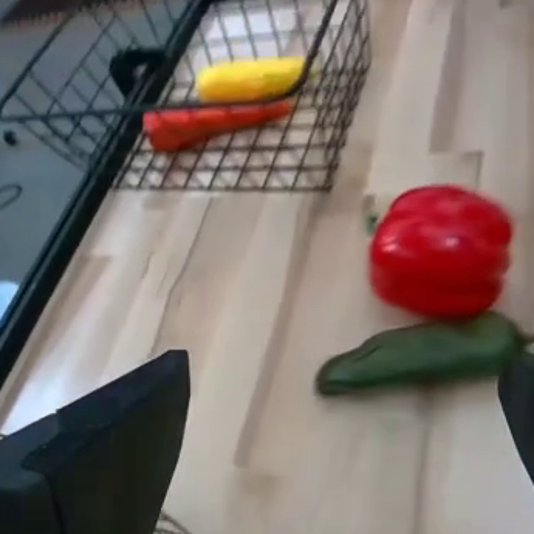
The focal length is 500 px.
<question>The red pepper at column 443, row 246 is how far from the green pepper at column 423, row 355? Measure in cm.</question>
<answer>6.3</answer>
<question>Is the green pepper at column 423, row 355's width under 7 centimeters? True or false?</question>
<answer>True.</answer>
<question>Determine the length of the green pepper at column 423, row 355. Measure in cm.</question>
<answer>12.0</answer>
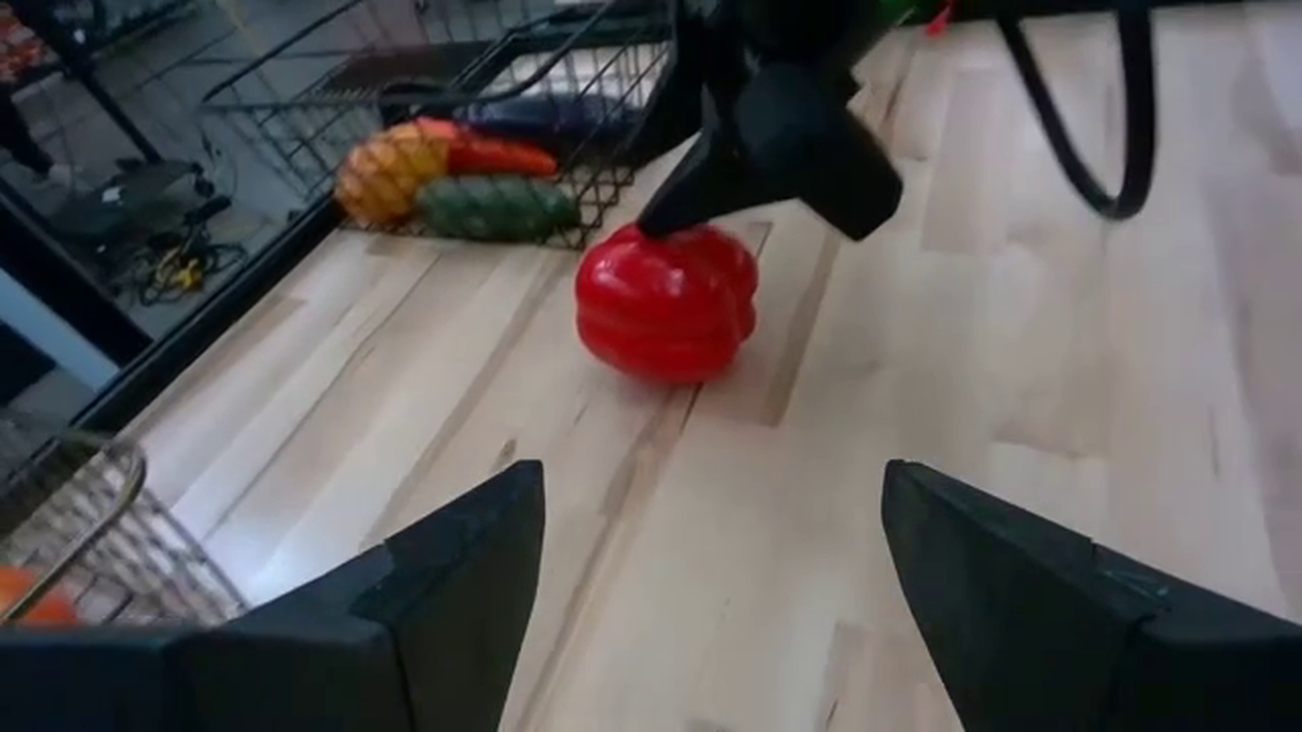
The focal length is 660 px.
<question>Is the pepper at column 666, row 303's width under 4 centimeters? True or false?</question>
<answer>False.</answer>
